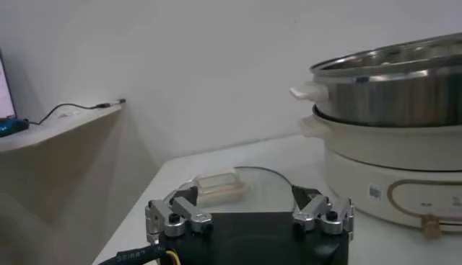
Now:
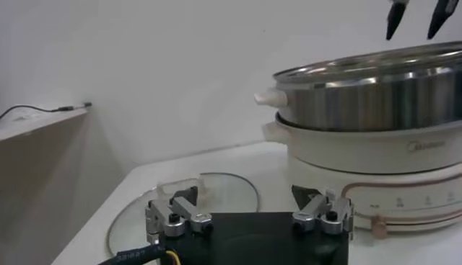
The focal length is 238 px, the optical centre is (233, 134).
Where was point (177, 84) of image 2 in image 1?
[206, 79]
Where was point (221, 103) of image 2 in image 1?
[251, 97]
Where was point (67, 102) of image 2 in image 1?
[103, 99]
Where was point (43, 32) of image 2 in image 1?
[81, 33]
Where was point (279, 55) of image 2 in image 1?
[310, 46]
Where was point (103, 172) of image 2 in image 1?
[137, 165]
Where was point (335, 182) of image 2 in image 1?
[380, 179]
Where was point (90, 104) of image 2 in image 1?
[124, 101]
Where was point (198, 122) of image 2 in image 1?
[228, 116]
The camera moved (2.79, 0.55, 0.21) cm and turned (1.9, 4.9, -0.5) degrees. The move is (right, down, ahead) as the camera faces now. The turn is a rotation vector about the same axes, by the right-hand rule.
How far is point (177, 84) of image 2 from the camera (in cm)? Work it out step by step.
In image 1: (206, 79)
Lens distortion: small
Corrected for the turn = (206, 79) rotated by (-1.9, -4.9, 0.5) degrees = (186, 86)
Parallax in x = 186 - 177 = 9 px, too small to triangulate
Depth by eye: about 70.0 cm
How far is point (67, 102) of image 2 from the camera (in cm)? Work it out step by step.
In image 1: (103, 99)
Lens distortion: small
Corrected for the turn = (103, 99) rotated by (-1.9, -4.9, 0.5) degrees = (76, 104)
Parallax in x = 76 - 67 = 9 px, too small to triangulate
Depth by eye: about 70.4 cm
